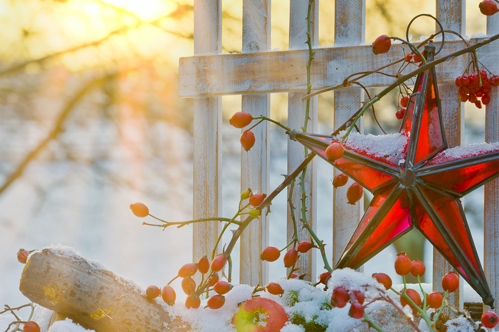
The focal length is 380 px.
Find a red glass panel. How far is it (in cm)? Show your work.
Pixel: (453, 229)
Endpoints: (426, 188), (478, 272)
Apparent size = sqrt((478 - 426)^2 + (272 - 188)^2) = 99 px
Real size ≈ 9.0 cm
Distance = focal length * real size / apparent size = 380 * 9.0 / 99 = 34.5 cm
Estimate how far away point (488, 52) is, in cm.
45.1
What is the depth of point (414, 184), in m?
0.32
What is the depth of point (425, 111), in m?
0.35
